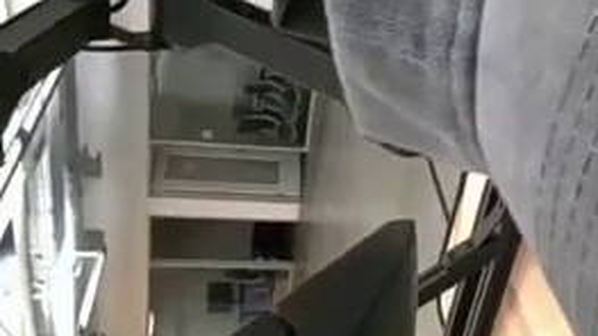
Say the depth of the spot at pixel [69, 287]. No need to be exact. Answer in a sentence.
It's about 4.8 meters away.

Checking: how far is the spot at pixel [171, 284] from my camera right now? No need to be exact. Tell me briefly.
Roughly 4.9 meters from the viewpoint.

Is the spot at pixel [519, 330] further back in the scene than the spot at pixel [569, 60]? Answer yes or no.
Yes.

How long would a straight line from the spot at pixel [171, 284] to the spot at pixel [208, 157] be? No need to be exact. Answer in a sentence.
That's roughly 0.8 meters.

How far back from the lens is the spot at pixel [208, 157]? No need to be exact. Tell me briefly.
4.9 meters from the camera.

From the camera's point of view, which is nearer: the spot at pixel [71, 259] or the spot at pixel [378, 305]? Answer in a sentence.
The spot at pixel [378, 305] is nearer.

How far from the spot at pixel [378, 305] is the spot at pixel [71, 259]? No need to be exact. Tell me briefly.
Looks like 4.9 meters.

